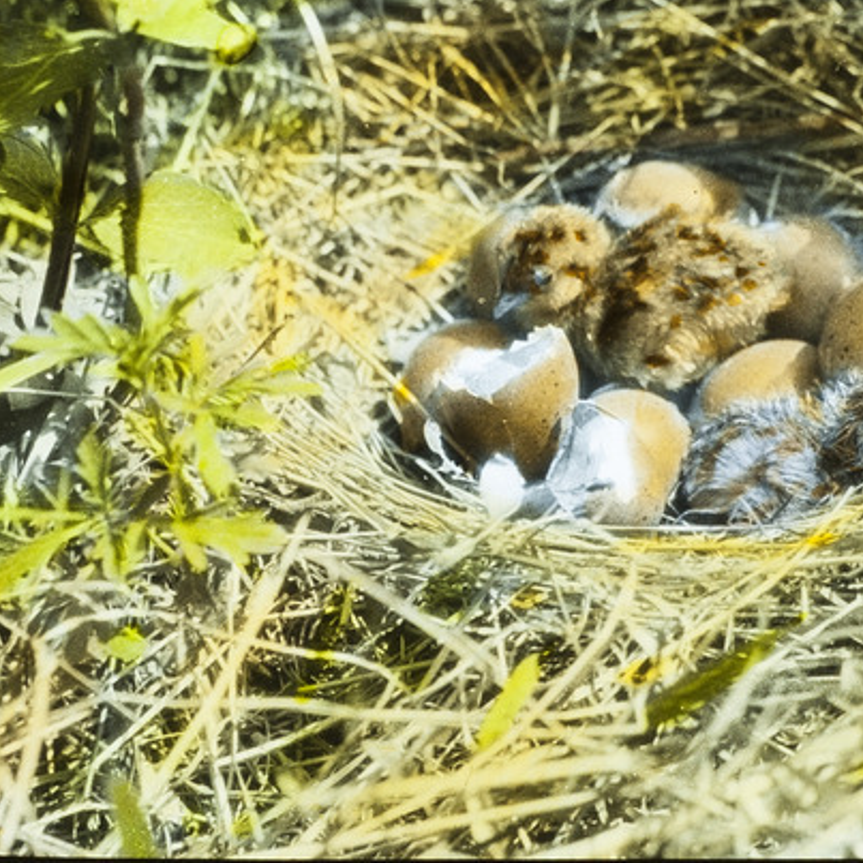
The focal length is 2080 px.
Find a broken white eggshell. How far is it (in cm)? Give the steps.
Pixel: (504, 401)
Edge pixels: (425, 440), (577, 362)
Size in pixels = sqrt((577 - 425)^2 + (440 - 362)^2) = 171 px
Physical size: about 4.6 cm
Distance from the camera = focal length * physical size / size in pixels = 2080 * 4.6 / 171 = 56.0 cm
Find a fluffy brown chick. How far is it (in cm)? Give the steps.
Pixel: (677, 300)
Edge pixels: (585, 354), (767, 249)
Size in pixels = sqrt((767 - 585)^2 + (354 - 249)^2) = 210 px
Physical size: about 5.9 cm
Distance from the camera = focal length * physical size / size in pixels = 2080 * 5.9 / 210 = 58.4 cm
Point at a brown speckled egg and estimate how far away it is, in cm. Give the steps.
Pixel: (619, 457)
Edge pixels: (579, 515), (662, 399)
Size in pixels = sqrt((662 - 579)^2 + (515 - 399)^2) = 143 px
Physical size: about 3.8 cm
Distance from the camera = focal length * physical size / size in pixels = 2080 * 3.8 / 143 = 55.3 cm
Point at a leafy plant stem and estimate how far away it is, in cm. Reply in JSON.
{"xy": [91, 9], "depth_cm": 51.1}
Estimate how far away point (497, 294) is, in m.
0.602
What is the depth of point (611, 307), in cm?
58.4
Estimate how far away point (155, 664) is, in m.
0.504
